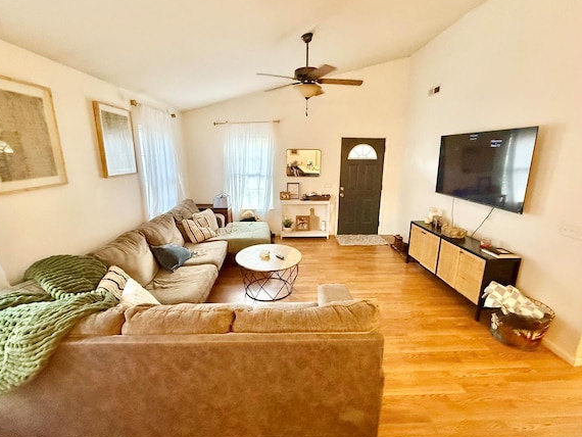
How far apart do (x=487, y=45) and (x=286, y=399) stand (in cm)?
388

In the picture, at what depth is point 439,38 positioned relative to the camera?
359cm

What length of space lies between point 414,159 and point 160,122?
414cm

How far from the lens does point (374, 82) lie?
4.61 m

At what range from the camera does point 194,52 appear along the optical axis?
95.2 inches

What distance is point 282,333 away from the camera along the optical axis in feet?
4.03

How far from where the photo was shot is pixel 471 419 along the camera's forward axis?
1.62m

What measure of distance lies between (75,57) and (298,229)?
3.98 meters

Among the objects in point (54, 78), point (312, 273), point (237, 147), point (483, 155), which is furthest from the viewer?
point (237, 147)

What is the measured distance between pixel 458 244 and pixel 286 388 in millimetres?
2507

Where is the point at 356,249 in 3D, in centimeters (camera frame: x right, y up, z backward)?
(118, -55, -454)

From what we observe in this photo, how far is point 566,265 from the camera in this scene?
80.5 inches

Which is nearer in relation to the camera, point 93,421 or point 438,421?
point 93,421

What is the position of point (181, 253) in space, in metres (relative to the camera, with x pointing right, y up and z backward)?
(-1.21, -0.39, -2.88)

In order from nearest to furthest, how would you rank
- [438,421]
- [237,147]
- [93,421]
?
1. [93,421]
2. [438,421]
3. [237,147]

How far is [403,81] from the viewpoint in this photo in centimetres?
458

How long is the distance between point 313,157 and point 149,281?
3.55 meters

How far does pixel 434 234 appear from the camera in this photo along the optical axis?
3.22m

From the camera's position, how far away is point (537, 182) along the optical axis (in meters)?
2.24

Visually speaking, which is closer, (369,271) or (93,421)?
(93,421)

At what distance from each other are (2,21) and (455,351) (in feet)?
12.6

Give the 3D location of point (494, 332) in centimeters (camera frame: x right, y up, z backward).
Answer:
(187, -104, -233)

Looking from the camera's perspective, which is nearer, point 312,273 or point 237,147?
point 312,273
